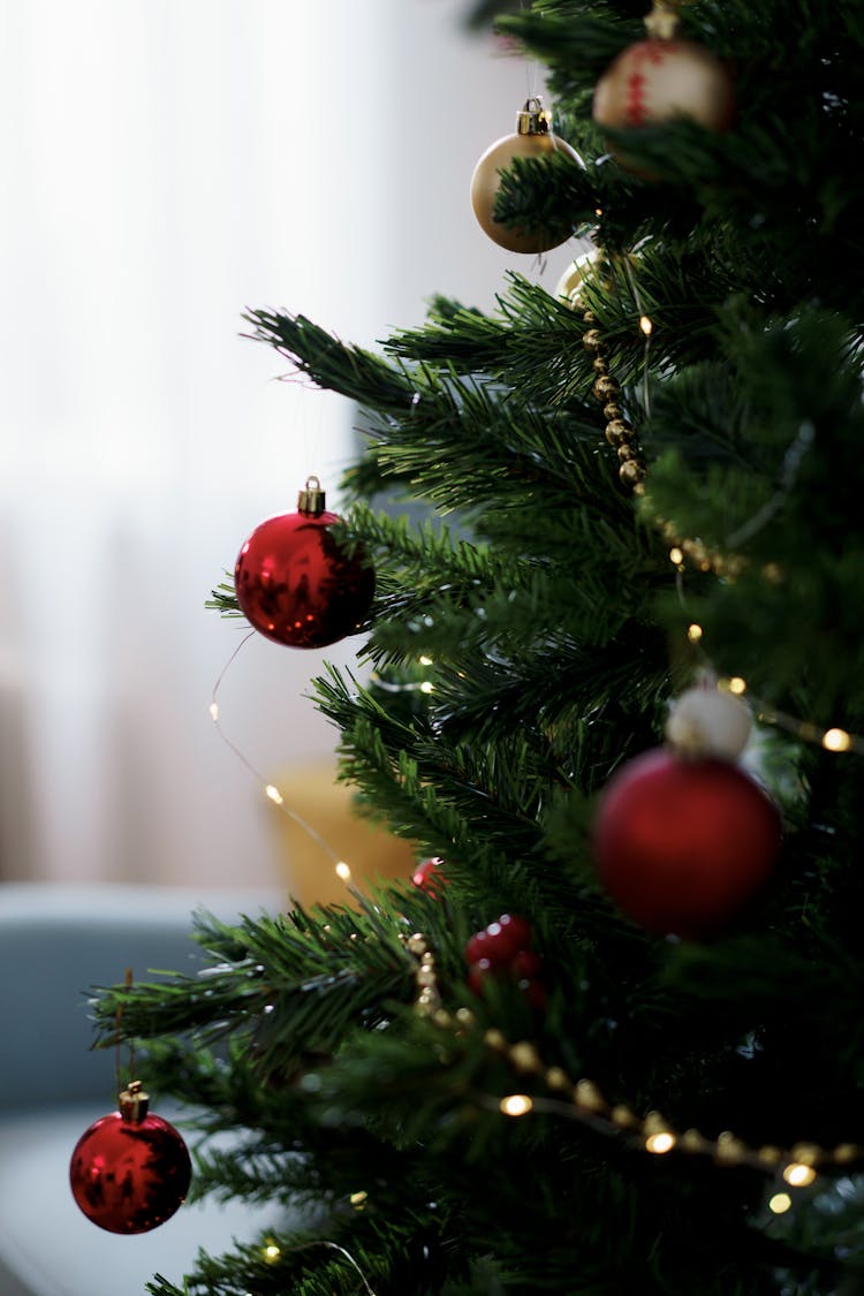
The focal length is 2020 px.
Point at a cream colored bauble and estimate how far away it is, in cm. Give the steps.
Position in the image: (499, 163)
Edge pixels: (508, 250), (529, 99)
Size in the image = √((529 − 508)² + (250 − 99)²) = 152 px
Real size ≈ 6.9 cm
Distance from the camera = focal length × real size ÷ size in the image = 2020 × 6.9 ÷ 152 = 91.7 cm
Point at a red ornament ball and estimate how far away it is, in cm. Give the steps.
Position in the image: (684, 842)
Edge pixels: (606, 787), (756, 892)
Size in the image = √((756 − 606)² + (892 − 787)²) = 183 px
Real size ≈ 6.0 cm
Distance from the camera = focal length × real size ÷ size in the image = 2020 × 6.0 ÷ 183 = 66.2 cm
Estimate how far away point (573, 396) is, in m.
0.902
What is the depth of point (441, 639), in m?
0.777
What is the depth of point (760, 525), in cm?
66.2
